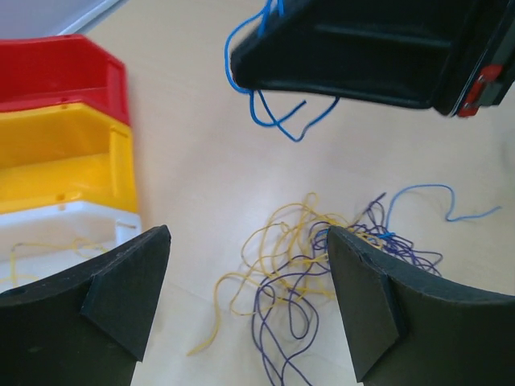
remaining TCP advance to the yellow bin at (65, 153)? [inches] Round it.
8 inches
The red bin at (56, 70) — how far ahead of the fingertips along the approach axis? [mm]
308 millimetres
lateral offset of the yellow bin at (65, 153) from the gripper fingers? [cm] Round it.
left: 23 centimetres
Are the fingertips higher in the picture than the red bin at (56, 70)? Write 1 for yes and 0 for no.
0
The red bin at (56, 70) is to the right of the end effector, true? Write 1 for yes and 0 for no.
0
